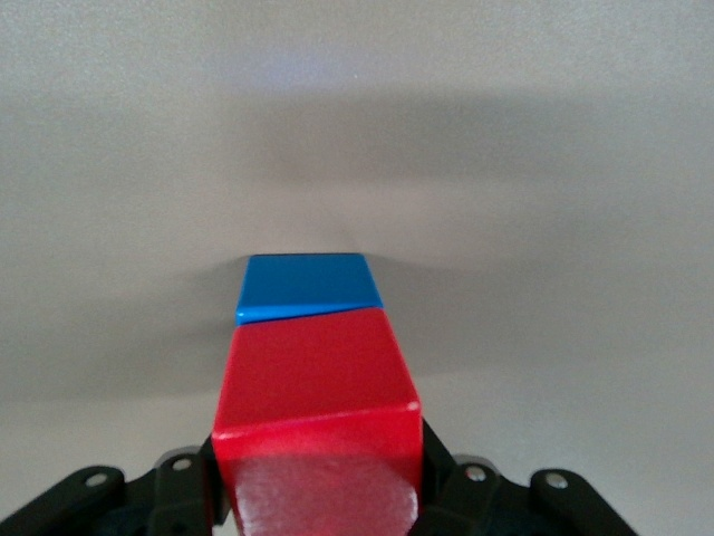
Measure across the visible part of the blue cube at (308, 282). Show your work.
Physical span ≈ 5.1 cm
Opposite edges: (240, 291), (371, 274)
Span in pixels = √((371 − 240)² + (291 − 274)²) = 132 px
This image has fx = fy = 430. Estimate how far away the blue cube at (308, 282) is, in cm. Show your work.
Depth = focal length × physical span ÷ span in pixels = 430 × 5.1 ÷ 132 = 16.6 cm
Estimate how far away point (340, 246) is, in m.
0.186
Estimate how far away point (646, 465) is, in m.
0.275
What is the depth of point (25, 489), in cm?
21.7
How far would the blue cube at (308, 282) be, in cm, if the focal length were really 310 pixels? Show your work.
Depth = focal length × physical span ÷ span in pixels = 310 × 5.1 ÷ 132 = 12.0 cm
